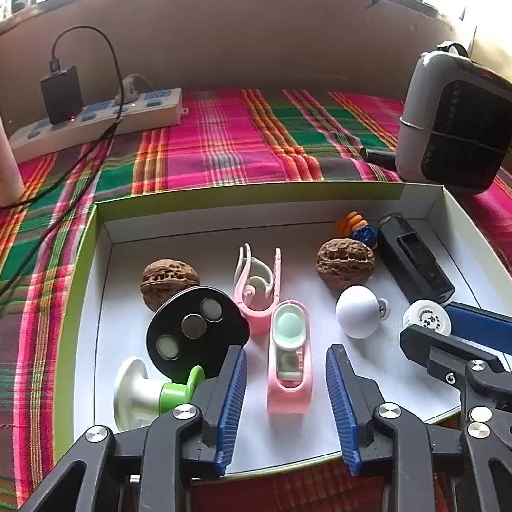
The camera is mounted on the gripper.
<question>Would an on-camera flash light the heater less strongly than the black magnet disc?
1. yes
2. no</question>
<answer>1.</answer>
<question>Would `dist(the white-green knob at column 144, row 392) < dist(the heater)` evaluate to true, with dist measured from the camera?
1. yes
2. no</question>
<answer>1.</answer>
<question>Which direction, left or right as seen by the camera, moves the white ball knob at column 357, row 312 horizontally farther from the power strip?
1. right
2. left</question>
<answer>1.</answer>
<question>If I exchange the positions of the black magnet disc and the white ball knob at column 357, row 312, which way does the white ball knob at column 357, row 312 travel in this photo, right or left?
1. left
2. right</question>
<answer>1.</answer>
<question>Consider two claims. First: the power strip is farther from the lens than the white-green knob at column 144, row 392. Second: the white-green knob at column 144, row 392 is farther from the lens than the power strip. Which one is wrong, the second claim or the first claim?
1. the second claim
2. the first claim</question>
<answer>1.</answer>
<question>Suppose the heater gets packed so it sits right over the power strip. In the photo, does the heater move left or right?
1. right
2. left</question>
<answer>2.</answer>
